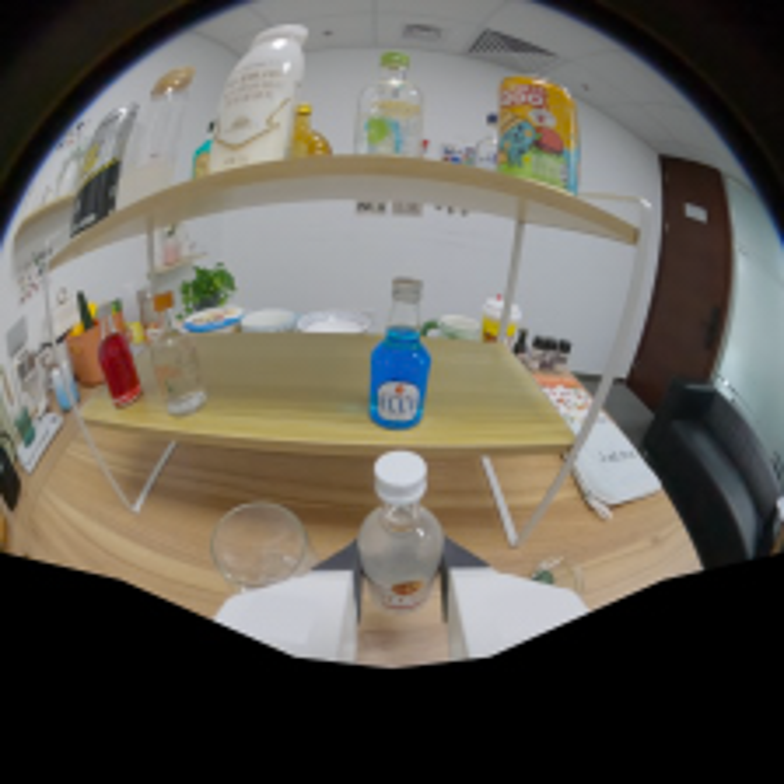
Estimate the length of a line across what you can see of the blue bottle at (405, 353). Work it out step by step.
True span ≈ 3.5 cm
Edges: (372, 351), (428, 355)
Span in the image = √((428 - 372)² + (355 - 351)²) = 56 px
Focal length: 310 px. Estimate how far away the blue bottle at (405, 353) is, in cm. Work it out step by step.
Depth = focal length · true span / span in the image = 310 · 3.5 / 56 = 19.4 cm
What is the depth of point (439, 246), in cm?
177.8
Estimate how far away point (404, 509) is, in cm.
10.0
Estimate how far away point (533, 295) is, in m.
1.96
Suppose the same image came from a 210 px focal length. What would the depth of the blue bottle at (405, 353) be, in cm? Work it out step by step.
Depth = focal length · true span / span in the image = 210 · 3.5 / 56 = 13.1 cm
